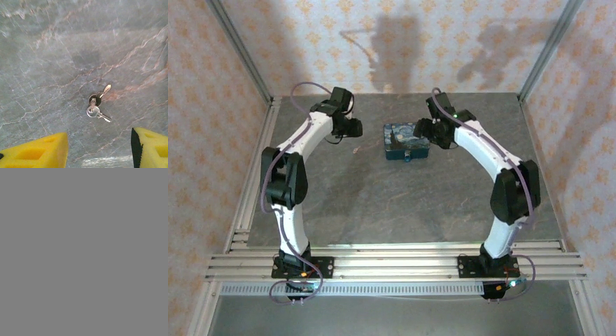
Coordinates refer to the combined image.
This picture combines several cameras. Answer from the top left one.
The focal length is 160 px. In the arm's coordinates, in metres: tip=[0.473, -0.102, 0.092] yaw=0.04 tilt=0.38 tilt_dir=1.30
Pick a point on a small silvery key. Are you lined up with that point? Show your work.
Small silvery key: at (94, 111)
Going straight down, the gripper lands at: (91, 104)
Offset right in the image ≈ 0.003 m
Offset up in the image ≈ -0.007 m
Image right, in the arm's axes = (cos(yaw), sin(yaw)) = (cos(0.04), sin(0.04)) = (0.999, 0.040)
Image up, in the arm's axes = (-sin(yaw), cos(yaw)) = (-0.040, 0.999)
Move = offset right * image right + offset up * image up = 0.003 * (0.999, 0.040) + (-0.007) * (-0.040, 0.999) = (0.003, -0.007) m
Target = tip + move = (0.473, -0.102) + (0.003, -0.007) = (0.476, -0.109) m
Distance to move = sqrt(0.003^2 + (-0.007)^2) = 0.008 m
Lined up (within 0.02 m)? 0.008 < 0.02, so yes
